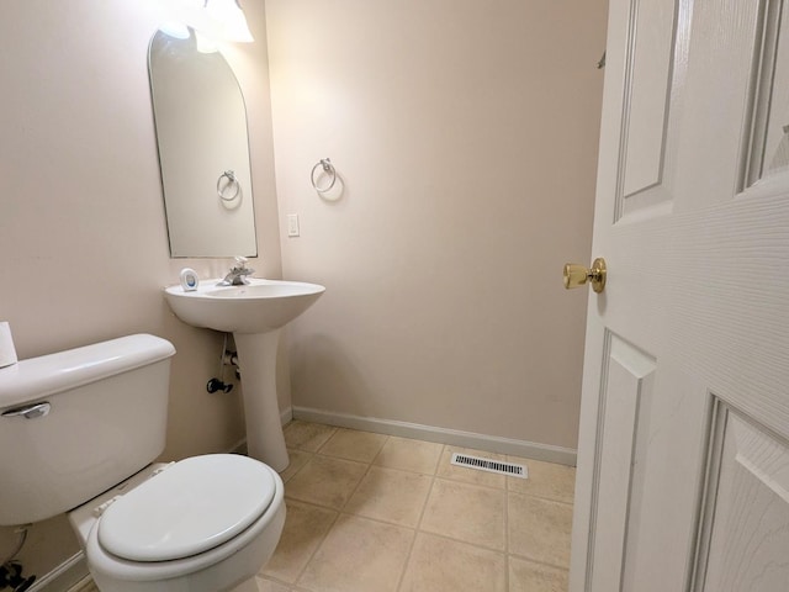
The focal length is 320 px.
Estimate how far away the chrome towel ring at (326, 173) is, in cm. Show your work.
Edge pixels: (323, 158), (323, 194)
Real size: about 17.8 cm
Apparent size = 194 - 158 = 36 px
Depth = focal length * real size / apparent size = 320 * 17.8 / 36 = 158.2 cm
